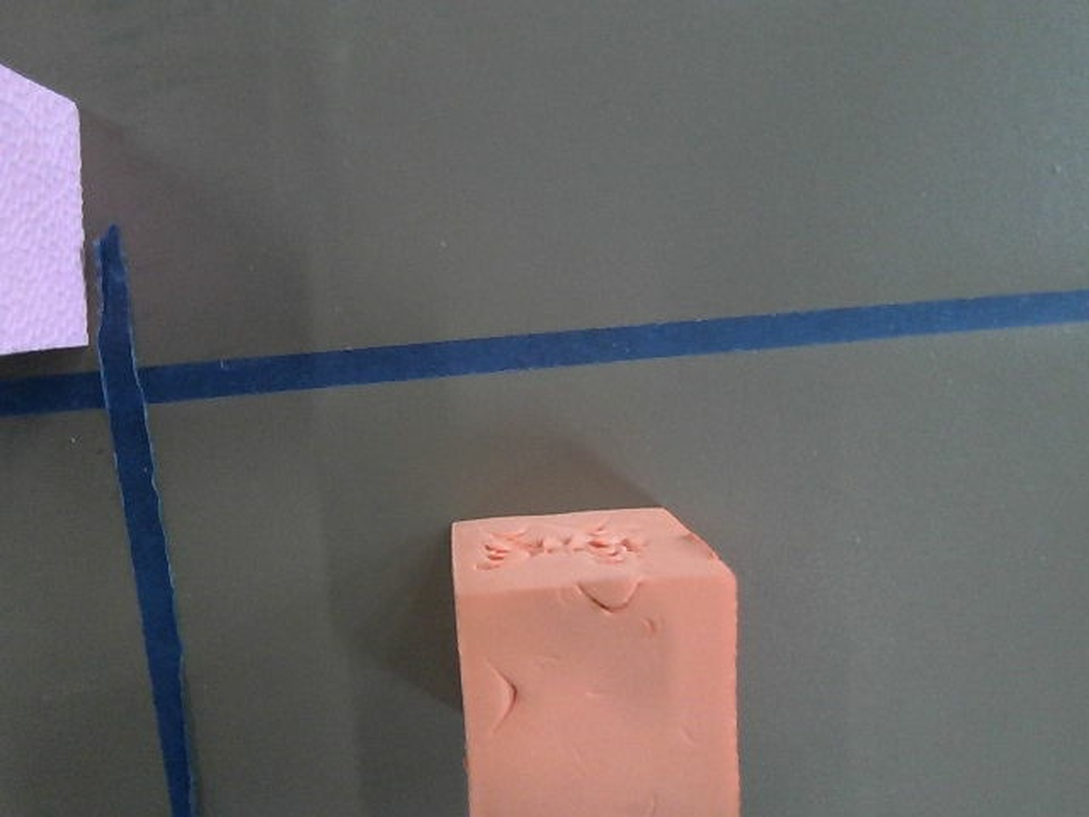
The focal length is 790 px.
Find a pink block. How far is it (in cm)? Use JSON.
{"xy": [599, 613], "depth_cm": 16.8}
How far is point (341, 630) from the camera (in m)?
0.222
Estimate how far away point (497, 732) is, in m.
0.168
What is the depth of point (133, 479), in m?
0.209
